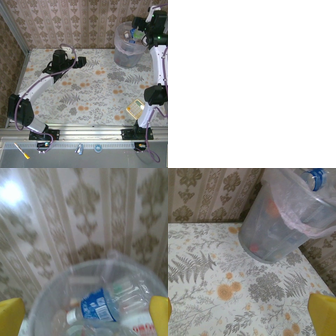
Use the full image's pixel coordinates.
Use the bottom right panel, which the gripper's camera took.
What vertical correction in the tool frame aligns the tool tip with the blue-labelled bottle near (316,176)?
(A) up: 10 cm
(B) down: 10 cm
(A)
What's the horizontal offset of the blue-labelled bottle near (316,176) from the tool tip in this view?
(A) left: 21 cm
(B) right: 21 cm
(B)
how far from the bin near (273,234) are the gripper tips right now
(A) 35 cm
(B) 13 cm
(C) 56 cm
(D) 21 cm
(A)
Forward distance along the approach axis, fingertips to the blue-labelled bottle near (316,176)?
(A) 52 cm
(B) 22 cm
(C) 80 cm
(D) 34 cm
(D)
